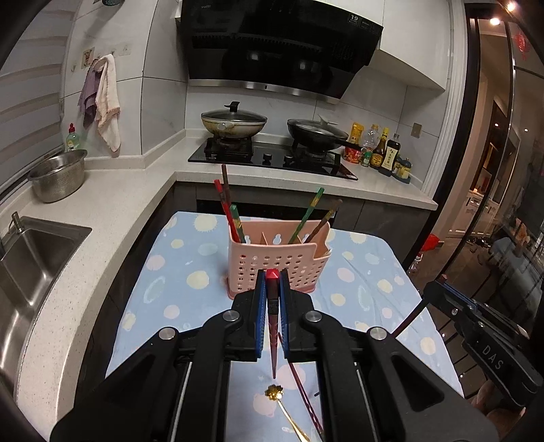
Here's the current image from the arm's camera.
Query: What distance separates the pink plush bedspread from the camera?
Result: not in view
Query: Give the depth of the blue spotted tablecloth seen at [190, 282] relative to the camera.
Result: 38.3 cm
Query: Find the pink perforated holder. Give the pixel, then the depth in cm.
Result: [299, 265], 35.6 cm
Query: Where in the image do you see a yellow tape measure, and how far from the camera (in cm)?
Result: can't see any yellow tape measure
Query: Can the camera see the gold spoon right now? (yes/no)
Result: yes
